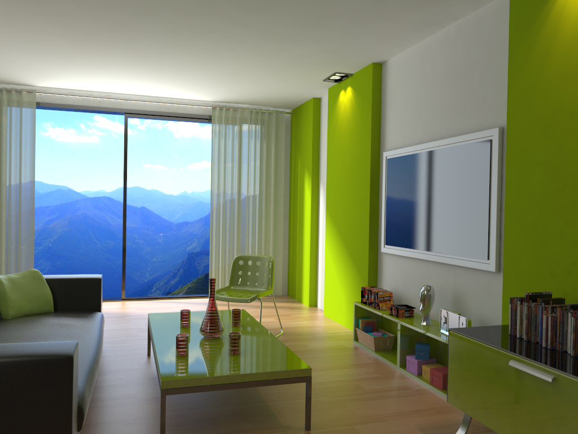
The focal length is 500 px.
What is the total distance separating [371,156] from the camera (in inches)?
188

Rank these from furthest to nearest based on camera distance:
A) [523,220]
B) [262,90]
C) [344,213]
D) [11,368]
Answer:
[262,90]
[344,213]
[523,220]
[11,368]

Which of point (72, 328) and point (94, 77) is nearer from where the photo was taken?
point (72, 328)

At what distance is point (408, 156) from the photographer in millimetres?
4260

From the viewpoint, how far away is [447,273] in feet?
12.4

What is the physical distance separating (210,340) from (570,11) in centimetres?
284

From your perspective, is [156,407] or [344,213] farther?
[344,213]

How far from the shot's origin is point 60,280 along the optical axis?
13.5 ft

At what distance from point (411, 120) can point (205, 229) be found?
918 cm

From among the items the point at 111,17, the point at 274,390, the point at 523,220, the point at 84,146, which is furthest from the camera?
the point at 84,146

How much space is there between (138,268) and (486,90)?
10.6 m

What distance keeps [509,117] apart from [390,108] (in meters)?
1.68

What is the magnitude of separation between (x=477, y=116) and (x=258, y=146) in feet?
12.5

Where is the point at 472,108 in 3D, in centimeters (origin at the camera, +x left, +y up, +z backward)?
(-129, 76, -352)

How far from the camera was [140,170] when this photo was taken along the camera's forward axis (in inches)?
490

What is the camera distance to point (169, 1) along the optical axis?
3446 millimetres

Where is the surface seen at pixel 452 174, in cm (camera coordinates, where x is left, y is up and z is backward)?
(-120, 31, -368)

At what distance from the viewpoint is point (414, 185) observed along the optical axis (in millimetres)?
4164

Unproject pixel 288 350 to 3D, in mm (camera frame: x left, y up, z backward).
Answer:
(5, -827, -3115)

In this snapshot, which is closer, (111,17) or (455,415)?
(455,415)

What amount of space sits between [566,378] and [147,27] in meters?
3.66

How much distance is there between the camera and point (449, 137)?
377cm

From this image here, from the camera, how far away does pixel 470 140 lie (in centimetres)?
350
